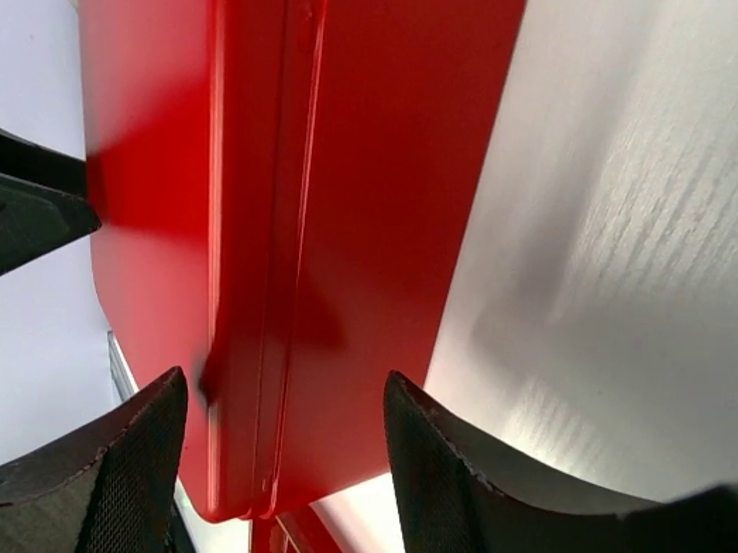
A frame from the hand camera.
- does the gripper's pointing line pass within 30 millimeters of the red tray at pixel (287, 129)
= Nope.
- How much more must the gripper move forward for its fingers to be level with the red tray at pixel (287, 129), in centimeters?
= 1.4
